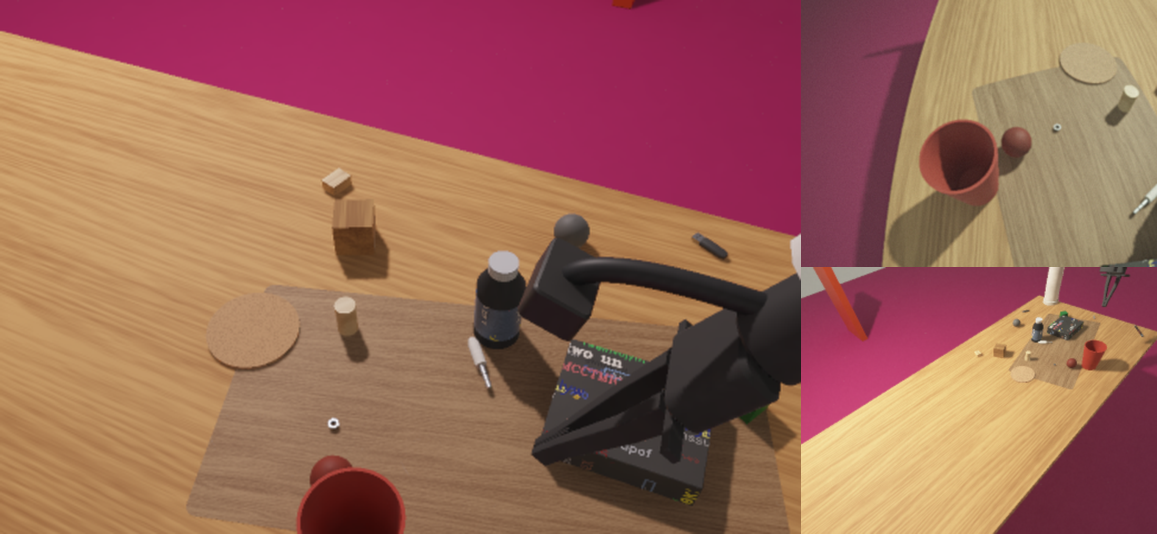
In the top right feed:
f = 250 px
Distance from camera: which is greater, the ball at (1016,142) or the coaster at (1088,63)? The coaster
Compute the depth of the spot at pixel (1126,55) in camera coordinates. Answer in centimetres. 41.9 cm
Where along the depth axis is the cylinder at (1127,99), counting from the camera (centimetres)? 33.5 cm
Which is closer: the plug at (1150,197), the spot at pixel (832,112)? The plug at (1150,197)
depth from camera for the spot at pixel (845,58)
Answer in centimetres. 209.7 cm
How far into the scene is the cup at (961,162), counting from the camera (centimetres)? 34.2 cm
